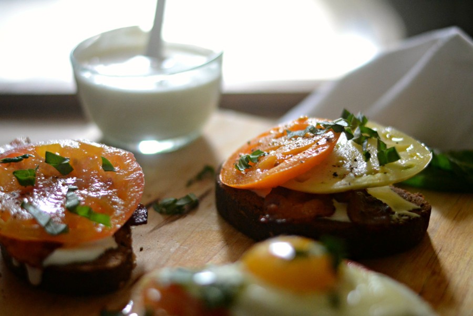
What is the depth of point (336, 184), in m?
0.54
